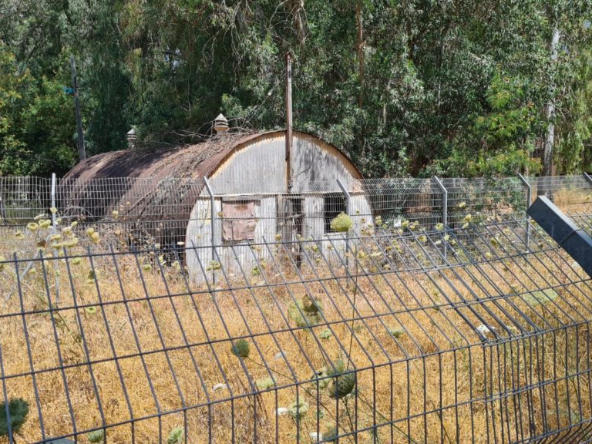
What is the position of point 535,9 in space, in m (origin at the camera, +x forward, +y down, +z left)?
(14.04, -5.51, -6.20)

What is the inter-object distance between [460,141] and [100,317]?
11919 mm

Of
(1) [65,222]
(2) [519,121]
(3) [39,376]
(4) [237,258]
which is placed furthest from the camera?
(2) [519,121]

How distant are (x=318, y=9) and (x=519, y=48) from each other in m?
5.45

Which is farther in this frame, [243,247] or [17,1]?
[17,1]

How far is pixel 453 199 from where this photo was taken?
34.4ft

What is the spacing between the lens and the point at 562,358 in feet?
14.8

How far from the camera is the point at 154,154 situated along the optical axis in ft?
44.5

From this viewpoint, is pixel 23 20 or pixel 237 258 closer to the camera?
pixel 237 258

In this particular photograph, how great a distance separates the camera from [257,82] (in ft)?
49.6

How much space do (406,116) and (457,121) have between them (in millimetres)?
1511

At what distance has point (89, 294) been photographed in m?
6.09

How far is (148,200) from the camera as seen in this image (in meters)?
9.61

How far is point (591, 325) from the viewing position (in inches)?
208

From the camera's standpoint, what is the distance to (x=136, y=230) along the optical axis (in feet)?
28.0

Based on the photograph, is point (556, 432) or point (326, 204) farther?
point (326, 204)

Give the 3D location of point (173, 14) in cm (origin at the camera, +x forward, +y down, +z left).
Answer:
(1451, -569, 335)

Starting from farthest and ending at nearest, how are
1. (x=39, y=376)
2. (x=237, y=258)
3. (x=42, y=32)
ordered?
1. (x=42, y=32)
2. (x=39, y=376)
3. (x=237, y=258)

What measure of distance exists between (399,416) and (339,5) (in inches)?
494

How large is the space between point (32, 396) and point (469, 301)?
3.55 meters

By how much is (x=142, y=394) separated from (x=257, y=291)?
2.59 meters

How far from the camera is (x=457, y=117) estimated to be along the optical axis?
1499cm

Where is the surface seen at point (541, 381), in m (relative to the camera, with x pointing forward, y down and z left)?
(2.77, 0.81, -1.25)
